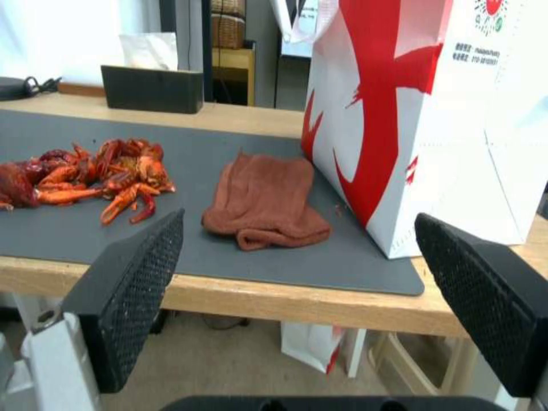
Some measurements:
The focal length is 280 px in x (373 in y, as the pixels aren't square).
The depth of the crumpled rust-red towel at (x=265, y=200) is 338 millimetres.
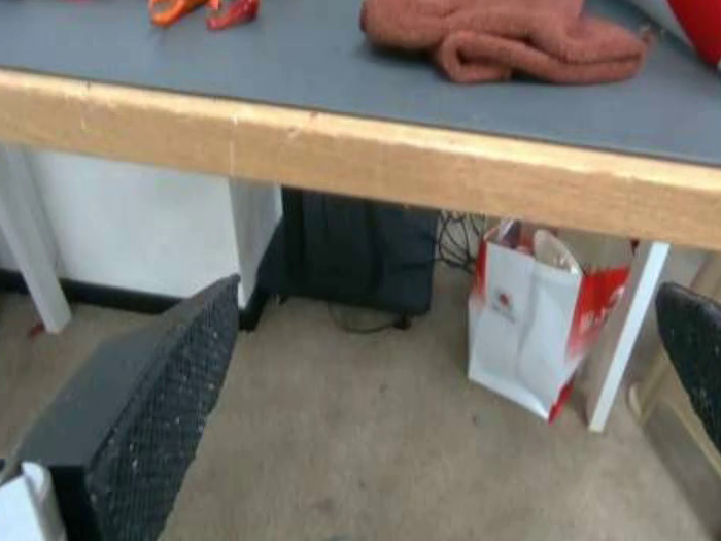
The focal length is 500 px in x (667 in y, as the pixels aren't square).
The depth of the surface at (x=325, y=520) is 917 millimetres.
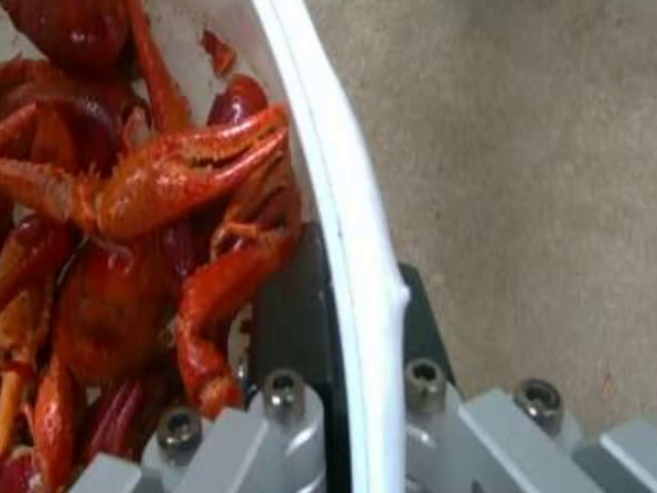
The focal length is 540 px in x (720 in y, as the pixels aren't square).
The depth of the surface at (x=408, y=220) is 718 millimetres.
